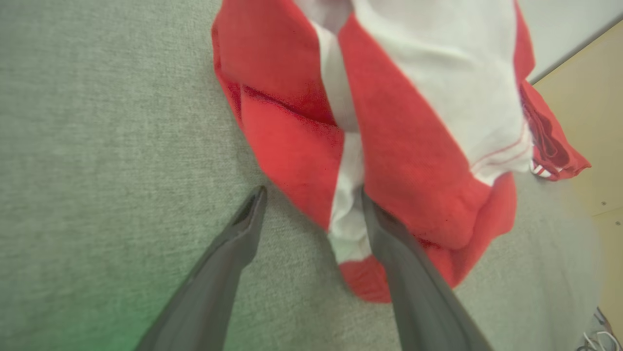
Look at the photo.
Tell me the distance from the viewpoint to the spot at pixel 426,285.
6.1 cm
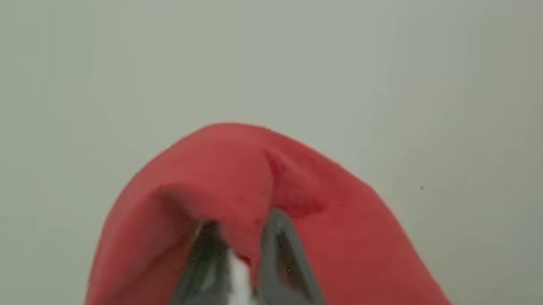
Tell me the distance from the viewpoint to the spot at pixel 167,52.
52.0 cm
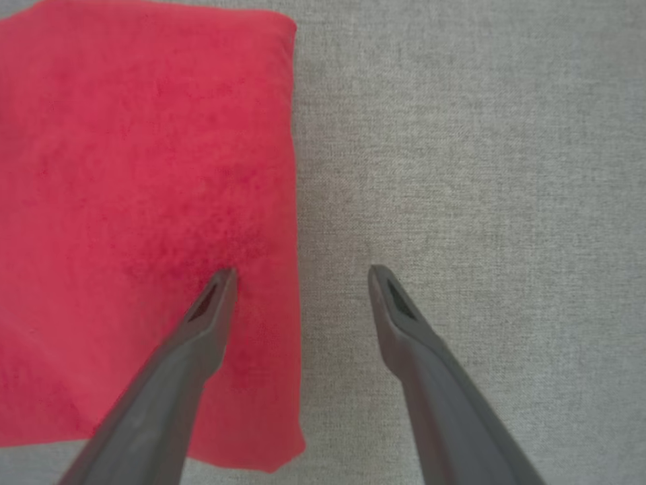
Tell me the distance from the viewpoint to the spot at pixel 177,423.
6.3 cm
